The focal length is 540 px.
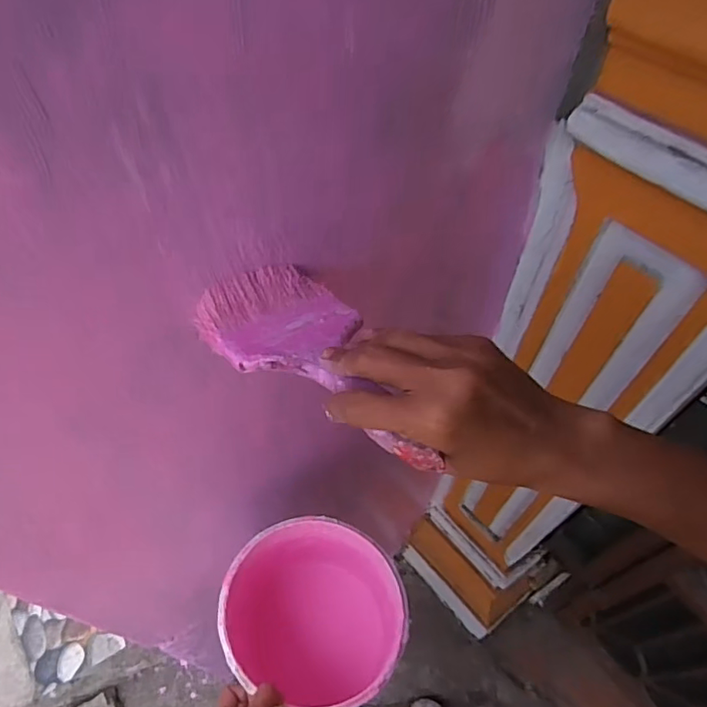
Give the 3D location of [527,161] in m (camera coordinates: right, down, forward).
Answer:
(0.151, -0.169, 0.539)

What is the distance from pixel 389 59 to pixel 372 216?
0.11 m

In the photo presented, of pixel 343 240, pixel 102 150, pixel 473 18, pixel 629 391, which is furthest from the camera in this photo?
pixel 629 391

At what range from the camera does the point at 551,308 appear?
643 mm

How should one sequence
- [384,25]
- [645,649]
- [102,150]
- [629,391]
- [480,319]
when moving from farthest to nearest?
[645,649], [480,319], [629,391], [384,25], [102,150]

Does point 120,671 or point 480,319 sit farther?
point 120,671

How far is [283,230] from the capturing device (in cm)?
37.2

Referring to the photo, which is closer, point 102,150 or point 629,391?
point 102,150

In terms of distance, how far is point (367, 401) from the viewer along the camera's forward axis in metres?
0.28

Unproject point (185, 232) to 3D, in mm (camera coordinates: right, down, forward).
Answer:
(-101, -71, 320)

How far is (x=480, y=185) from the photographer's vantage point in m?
0.51

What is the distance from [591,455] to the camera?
0.29 m

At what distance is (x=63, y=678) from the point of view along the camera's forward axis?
3.838 feet

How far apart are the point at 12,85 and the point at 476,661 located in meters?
1.49

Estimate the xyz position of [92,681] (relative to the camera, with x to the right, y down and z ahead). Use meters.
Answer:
(-0.652, 0.819, 1.200)

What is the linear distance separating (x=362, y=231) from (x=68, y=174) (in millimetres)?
231

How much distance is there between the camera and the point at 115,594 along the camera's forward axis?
57.0 cm

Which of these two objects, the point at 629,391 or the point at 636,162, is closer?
the point at 636,162

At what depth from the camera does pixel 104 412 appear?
1.198ft

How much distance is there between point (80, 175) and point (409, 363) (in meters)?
0.18

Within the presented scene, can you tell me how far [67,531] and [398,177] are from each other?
0.39 m

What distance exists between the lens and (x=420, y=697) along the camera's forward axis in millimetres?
1258

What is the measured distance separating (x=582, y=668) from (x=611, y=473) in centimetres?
123.7
